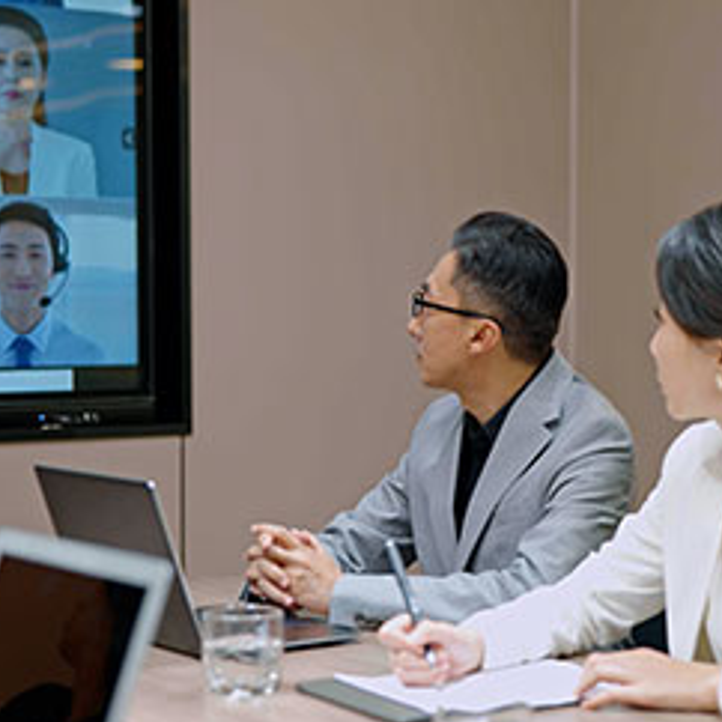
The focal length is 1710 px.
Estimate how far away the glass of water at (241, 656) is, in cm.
210.2
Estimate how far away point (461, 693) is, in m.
2.117
